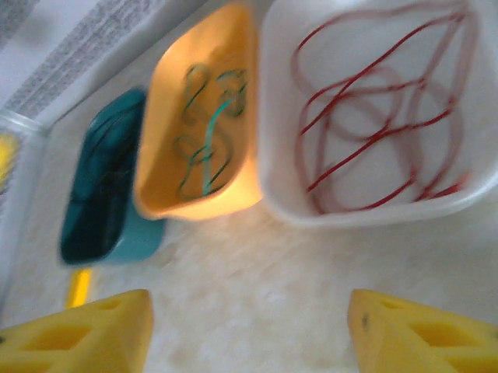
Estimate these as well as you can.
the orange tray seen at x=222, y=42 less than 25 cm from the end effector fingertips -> No
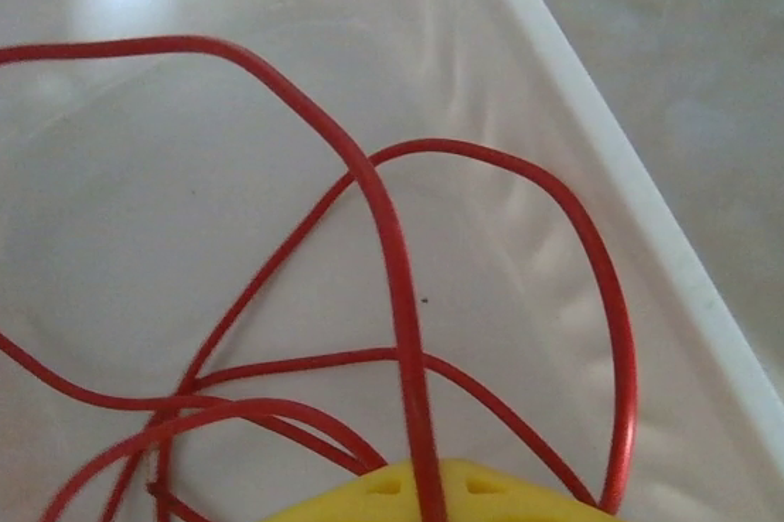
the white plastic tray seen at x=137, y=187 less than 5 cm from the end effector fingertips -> No
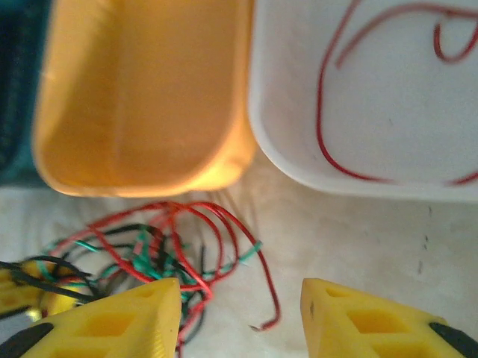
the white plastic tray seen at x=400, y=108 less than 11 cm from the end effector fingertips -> No
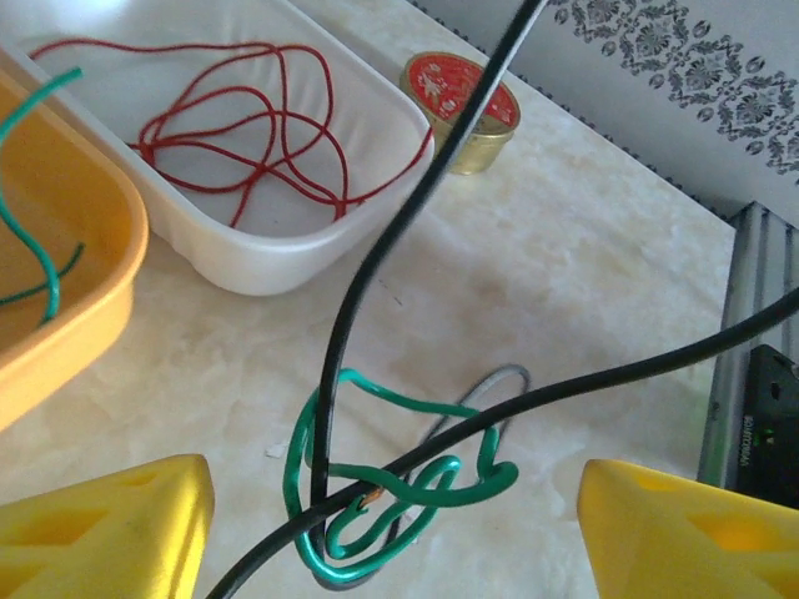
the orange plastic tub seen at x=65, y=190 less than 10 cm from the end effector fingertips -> No
